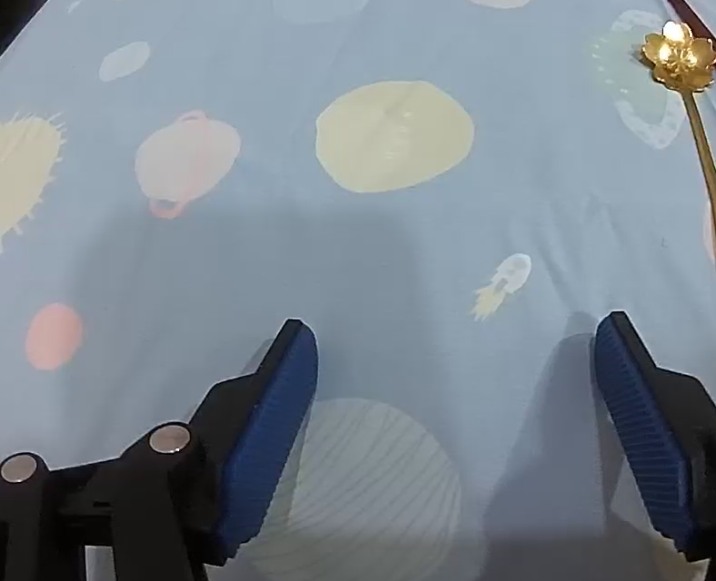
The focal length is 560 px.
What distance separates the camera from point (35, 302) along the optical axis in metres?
0.144

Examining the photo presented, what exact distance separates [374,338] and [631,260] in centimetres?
6.6

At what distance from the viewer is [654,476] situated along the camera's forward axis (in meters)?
0.080

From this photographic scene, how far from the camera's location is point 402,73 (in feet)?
0.561

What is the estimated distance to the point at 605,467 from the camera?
0.345ft

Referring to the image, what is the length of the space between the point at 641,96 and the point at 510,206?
0.066 m

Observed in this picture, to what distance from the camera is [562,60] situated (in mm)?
167

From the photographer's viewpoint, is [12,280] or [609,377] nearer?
[609,377]

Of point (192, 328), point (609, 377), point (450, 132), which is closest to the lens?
point (609, 377)

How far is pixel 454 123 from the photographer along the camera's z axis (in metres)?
0.157

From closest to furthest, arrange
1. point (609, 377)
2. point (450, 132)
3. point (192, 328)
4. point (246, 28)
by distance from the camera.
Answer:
1. point (609, 377)
2. point (192, 328)
3. point (450, 132)
4. point (246, 28)

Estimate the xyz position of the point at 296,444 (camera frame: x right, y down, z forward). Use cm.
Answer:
(-1.4, 3.4, 11.8)

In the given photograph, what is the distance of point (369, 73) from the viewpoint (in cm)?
17.3

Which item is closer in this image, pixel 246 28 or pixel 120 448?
pixel 120 448

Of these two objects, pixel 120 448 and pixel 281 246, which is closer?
pixel 120 448

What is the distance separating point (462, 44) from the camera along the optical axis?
176mm

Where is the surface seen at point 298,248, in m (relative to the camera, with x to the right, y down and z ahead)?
(-0.015, -0.010, 0.142)

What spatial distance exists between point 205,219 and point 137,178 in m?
0.032

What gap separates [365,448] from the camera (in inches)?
4.55

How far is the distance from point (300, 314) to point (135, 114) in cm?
10.1

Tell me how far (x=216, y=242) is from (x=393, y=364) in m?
0.058

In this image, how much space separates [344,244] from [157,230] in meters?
0.054

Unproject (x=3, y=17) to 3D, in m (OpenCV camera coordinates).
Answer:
(-0.388, -0.253, 0.449)
